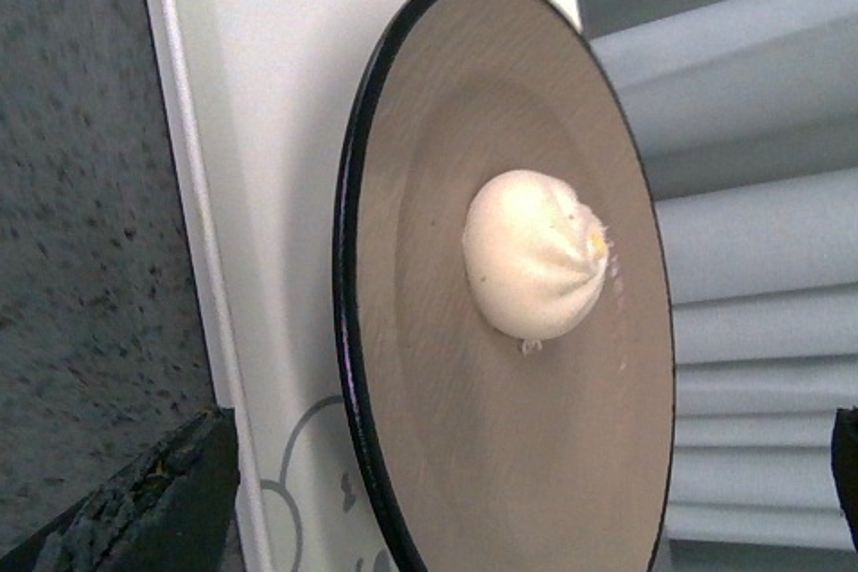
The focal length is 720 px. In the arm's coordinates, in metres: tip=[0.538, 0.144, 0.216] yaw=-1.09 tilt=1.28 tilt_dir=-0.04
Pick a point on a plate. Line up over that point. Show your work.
Plate: pixel (517, 468)
Where the gripper would land: (87, 481)
Error right in the image ≈ 0.124 m
Error up in the image ≈ 0.020 m
Image right, in the arm's axes = (cos(yaw), sin(yaw)) = (cos(-1.09), sin(-1.09)) = (0.462, -0.887)
Image up, in the arm's axes = (-sin(yaw), cos(yaw)) = (0.887, 0.462)
Move = error right × image right + error up × image up = 0.124 × (0.462, -0.887) + 0.020 × (0.887, 0.462) = (0.075, -0.101) m
New position = tip + move = (0.538, 0.144) + (0.075, -0.101) = (0.613, 0.043) m
Length of the move = √(0.075² + (-0.101)²) = 0.126 m
Already lined up (within 0.02 m)? 0.126 ≥ 0.02, so no
